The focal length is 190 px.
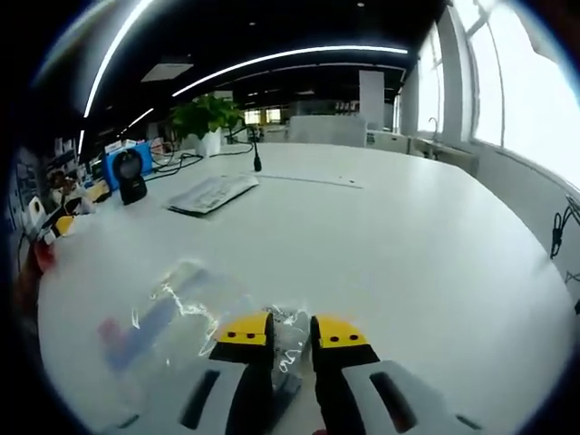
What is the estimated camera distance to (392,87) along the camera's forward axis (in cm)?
420.5

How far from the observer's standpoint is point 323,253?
192 mm

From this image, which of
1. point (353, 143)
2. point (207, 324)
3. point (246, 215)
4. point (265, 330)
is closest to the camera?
point (265, 330)

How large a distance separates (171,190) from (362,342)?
489 mm

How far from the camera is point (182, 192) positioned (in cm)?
37.1

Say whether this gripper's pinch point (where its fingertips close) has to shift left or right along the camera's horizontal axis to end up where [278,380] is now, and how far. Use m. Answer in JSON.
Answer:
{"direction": "left", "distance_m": 0.024}

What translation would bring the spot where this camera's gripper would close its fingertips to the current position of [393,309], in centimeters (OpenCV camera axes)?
(6.1, 1.1, 0.0)

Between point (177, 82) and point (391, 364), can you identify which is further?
point (177, 82)

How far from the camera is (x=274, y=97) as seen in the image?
4564mm

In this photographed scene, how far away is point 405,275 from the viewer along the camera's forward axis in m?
0.158

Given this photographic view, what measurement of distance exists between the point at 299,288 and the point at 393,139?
8.967 ft

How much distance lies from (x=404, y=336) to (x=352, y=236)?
13.0 centimetres

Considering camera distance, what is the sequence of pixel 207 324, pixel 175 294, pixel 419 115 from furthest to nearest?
pixel 419 115
pixel 175 294
pixel 207 324

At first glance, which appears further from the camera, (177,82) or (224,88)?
(224,88)

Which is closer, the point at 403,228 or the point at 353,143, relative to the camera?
the point at 403,228

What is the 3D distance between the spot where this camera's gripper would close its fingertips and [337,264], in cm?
5.8

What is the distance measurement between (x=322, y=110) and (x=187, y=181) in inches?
207.28

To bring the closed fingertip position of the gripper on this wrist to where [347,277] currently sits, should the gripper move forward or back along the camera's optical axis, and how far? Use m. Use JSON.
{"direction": "forward", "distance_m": 0.034}

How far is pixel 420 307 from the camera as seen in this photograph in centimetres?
12.5

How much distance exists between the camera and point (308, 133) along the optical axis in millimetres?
1001

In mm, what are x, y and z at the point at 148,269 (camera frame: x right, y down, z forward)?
(-174, 52, 164)

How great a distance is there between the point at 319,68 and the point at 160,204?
5257 millimetres

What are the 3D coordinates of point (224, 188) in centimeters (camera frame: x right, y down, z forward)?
(-13.9, -6.6, 32.5)

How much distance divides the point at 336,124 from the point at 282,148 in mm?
364

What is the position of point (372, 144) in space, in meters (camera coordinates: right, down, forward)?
(1.029, -1.161, 2.499)

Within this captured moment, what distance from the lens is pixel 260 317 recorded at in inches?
3.69

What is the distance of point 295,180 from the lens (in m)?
0.390
